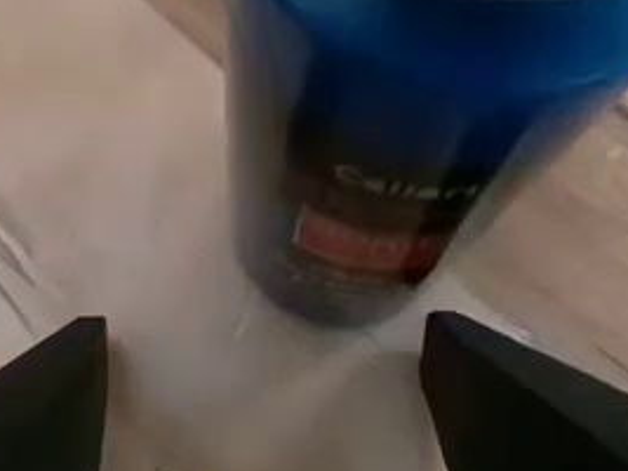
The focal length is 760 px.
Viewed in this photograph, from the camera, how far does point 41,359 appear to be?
3.35 inches

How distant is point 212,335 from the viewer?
119 millimetres

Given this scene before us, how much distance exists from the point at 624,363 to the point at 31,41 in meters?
0.112

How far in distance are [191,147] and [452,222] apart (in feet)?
0.209

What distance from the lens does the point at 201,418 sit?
4.54 inches

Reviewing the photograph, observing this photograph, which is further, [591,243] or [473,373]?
[591,243]

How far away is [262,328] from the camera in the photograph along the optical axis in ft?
0.394

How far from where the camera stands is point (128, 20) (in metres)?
0.135

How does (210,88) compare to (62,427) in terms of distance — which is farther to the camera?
(210,88)

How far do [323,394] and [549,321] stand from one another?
0.037m

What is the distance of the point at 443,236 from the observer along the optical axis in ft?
0.263

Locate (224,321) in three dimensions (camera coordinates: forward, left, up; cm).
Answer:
(12.0, 1.4, -1.3)

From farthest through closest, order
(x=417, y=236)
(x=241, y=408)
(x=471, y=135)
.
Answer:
(x=241, y=408), (x=417, y=236), (x=471, y=135)

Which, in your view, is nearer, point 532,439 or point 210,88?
point 532,439

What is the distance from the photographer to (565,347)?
0.404ft

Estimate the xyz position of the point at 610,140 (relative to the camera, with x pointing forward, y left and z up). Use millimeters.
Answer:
(134, -49, 16)

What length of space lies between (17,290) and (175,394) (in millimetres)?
31

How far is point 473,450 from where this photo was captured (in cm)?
9.5

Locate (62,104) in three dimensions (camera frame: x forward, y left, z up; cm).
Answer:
(12.9, 4.4, 2.3)

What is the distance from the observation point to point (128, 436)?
0.372 ft

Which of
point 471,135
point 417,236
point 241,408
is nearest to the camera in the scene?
point 471,135

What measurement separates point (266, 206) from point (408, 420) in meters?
0.049
